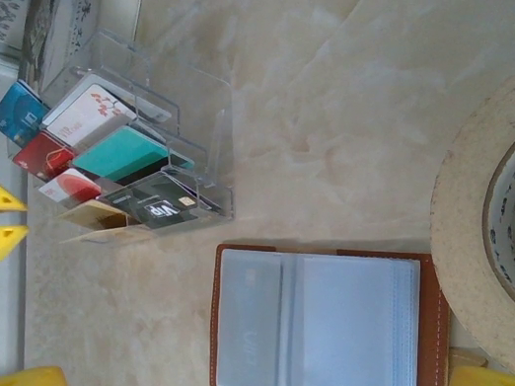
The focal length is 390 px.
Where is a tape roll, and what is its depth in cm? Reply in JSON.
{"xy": [485, 287], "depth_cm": 12.9}
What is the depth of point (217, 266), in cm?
27.6
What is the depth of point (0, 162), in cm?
67.3
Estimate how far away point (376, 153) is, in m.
0.200
